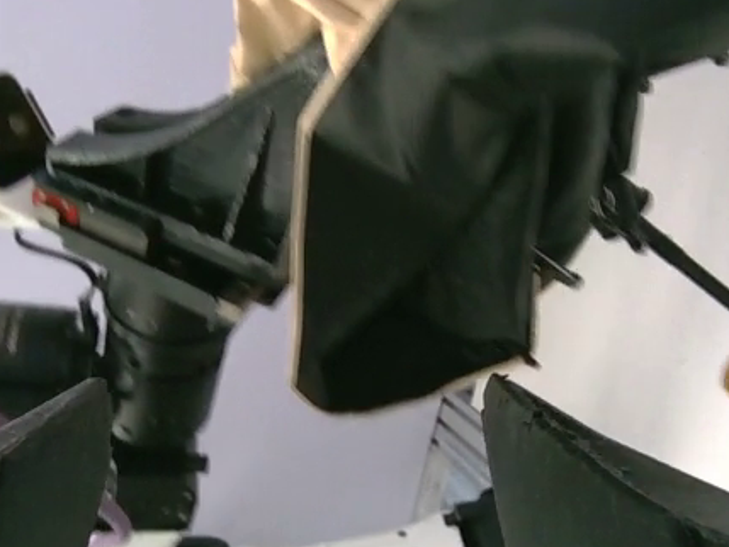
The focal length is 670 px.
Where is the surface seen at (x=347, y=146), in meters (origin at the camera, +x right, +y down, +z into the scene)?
(-0.004, -0.029, 0.157)

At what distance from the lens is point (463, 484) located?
32.54 inches

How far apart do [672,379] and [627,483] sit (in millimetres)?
539

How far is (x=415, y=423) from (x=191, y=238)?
708 millimetres

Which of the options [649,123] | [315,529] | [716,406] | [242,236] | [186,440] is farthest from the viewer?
[315,529]

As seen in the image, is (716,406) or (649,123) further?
(649,123)

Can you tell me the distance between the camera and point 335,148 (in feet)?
0.52

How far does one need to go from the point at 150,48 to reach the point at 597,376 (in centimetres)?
55.2

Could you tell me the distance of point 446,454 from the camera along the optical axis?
2.861ft

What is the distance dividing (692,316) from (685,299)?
0.66 inches

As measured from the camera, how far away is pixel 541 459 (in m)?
0.12

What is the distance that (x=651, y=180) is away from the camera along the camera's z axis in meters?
0.63

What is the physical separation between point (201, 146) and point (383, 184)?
9.6 centimetres

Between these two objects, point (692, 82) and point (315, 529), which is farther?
point (315, 529)

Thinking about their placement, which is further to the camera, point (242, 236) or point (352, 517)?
point (352, 517)

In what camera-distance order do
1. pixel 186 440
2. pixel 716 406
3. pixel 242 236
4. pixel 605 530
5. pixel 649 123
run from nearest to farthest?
pixel 605 530, pixel 242 236, pixel 186 440, pixel 716 406, pixel 649 123

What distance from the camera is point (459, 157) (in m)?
0.16

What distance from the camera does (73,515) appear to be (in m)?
0.12

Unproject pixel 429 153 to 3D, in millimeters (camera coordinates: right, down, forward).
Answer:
(15, -28, 159)

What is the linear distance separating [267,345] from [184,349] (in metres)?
0.52

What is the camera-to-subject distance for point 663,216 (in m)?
0.61

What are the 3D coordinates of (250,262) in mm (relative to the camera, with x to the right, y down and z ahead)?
(-41, -4, 235)

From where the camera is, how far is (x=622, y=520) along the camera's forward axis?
8.6 cm
